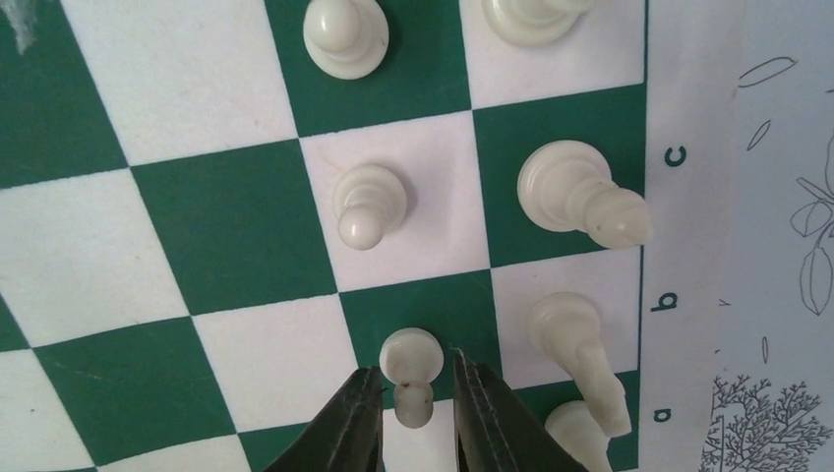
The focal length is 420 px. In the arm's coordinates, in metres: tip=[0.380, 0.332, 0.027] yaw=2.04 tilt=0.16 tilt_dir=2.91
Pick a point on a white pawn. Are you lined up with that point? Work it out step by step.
White pawn: at (411, 356)
Where the gripper would land: (427, 389)
Offset right in the image ≈ -0.003 m
Offset up in the image ≈ 0.003 m
Image right, in the arm's axes = (cos(yaw), sin(yaw)) = (cos(2.04), sin(2.04)) = (-0.452, 0.892)
Image up, in the arm's axes = (-sin(yaw), cos(yaw)) = (-0.892, -0.452)
Move = offset right × image right + offset up × image up = -0.003 × (-0.452, 0.892) + 0.003 × (-0.892, -0.452) = (-0.001, -0.004) m
New position = tip + move = (0.380, 0.332) + (-0.001, -0.004) = (0.379, 0.328) m
Length of the move = √((-0.001)² + (-0.004)²) = 0.004 m
Lined up (within 0.02 m)? 0.004 < 0.02, so yes
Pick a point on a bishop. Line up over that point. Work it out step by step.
Bishop: at (581, 192)
Where the gripper would land: (427, 389)
Offset right in the image ≈ 0.027 m
Offset up in the image ≈ 0.046 m
Image right, in the arm's axes = (cos(yaw), sin(yaw)) = (cos(2.04), sin(2.04)) = (-0.452, 0.892)
Image up, in the arm's axes = (-sin(yaw), cos(yaw)) = (-0.892, -0.452)
Move = offset right × image right + offset up × image up = 0.027 × (-0.452, 0.892) + 0.046 × (-0.892, -0.452) = (-0.053, 0.003) m
New position = tip + move = (0.380, 0.332) + (-0.053, 0.003) = (0.327, 0.335) m
Length of the move = √((-0.053)² + 0.003²) = 0.053 m
Lined up before the move (within 0.02 m)? 0.053 ≥ 0.02, so no
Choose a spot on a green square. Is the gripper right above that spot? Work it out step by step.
Green square: at (237, 226)
Where the gripper would land: (427, 389)
Offset right in the image ≈ -0.041 m
Offset up in the image ≈ 0.036 m
Image right, in the arm's axes = (cos(yaw), sin(yaw)) = (cos(2.04), sin(2.04)) = (-0.452, 0.892)
Image up, in the arm's axes = (-sin(yaw), cos(yaw)) = (-0.892, -0.452)
Move = offset right × image right + offset up × image up = -0.041 × (-0.452, 0.892) + 0.036 × (-0.892, -0.452) = (-0.014, -0.053) m
New position = tip + move = (0.380, 0.332) + (-0.014, -0.053) = (0.366, 0.279) m
Length of the move = √((-0.014)² + (-0.053)²) = 0.055 m
Lined up (within 0.02 m)? 0.055 ≥ 0.02, so no
